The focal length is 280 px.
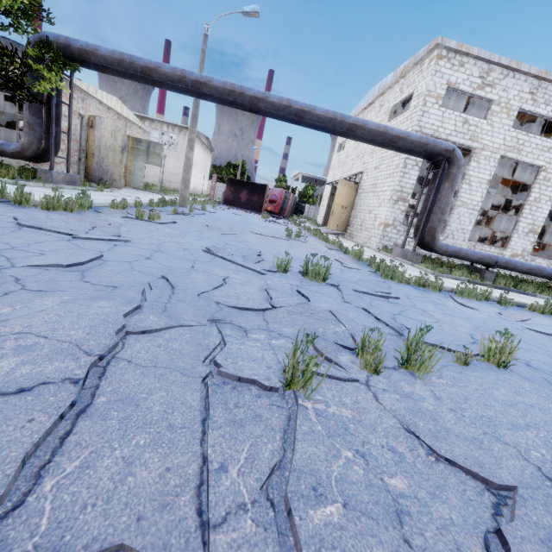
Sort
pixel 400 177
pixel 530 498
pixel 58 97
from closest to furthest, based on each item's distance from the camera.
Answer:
pixel 530 498 < pixel 58 97 < pixel 400 177

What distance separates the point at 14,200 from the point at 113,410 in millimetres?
7004

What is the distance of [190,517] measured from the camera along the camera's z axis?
1.02m

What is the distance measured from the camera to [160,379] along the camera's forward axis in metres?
1.69

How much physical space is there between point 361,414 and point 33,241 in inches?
182

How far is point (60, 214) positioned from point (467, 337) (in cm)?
814

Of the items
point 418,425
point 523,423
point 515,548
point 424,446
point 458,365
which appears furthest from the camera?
point 458,365

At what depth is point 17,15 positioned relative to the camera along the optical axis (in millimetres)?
9180

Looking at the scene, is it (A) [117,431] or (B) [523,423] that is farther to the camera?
(B) [523,423]

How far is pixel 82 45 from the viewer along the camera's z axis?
9.88m

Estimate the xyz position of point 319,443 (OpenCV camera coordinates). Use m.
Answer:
(0.23, 0.89, 1.46)

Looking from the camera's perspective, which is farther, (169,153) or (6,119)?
(169,153)

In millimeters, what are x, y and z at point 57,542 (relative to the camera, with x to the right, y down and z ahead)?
(-693, 844, 875)

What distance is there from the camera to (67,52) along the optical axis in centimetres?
1002

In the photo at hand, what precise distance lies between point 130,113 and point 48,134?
1129cm

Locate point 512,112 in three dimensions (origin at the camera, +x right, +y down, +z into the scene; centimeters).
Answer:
(1339, -924, 1561)

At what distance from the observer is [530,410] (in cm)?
229

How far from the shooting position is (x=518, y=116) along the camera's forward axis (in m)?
19.7

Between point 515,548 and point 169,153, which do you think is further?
point 169,153

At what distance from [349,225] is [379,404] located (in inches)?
862

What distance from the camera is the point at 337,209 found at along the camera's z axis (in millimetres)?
21547

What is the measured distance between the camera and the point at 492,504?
4.60 ft

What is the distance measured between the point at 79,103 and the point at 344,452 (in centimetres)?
2093
